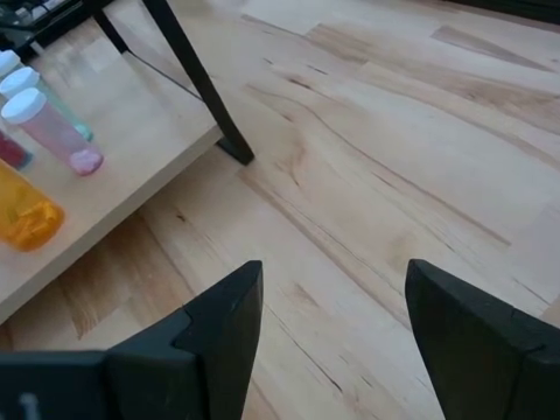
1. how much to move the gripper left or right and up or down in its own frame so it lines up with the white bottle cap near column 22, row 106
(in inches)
left: 7.2 inches / up: 1.3 inches
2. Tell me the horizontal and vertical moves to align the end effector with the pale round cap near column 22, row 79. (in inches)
left: 7.8 inches / up: 1.9 inches
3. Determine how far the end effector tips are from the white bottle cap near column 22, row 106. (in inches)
about 9.3 inches
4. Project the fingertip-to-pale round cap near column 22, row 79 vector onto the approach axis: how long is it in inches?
about 7.0 inches
